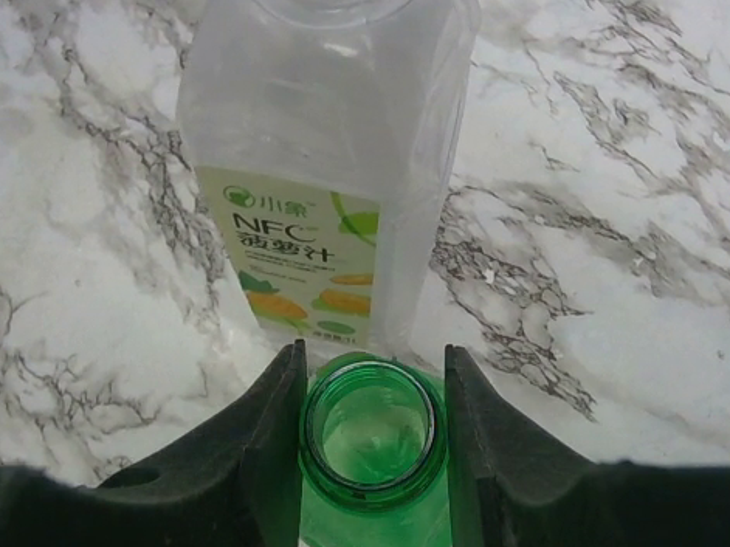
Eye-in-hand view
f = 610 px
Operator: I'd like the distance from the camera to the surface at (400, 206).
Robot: 0.166 meters
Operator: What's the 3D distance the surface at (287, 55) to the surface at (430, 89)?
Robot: 0.035 meters
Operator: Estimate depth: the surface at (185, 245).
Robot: 0.336 meters
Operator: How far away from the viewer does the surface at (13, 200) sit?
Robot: 0.347 meters
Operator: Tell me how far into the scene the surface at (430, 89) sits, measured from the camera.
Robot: 0.149 meters
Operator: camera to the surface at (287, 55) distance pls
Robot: 0.139 meters
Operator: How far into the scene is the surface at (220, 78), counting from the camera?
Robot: 0.151 meters
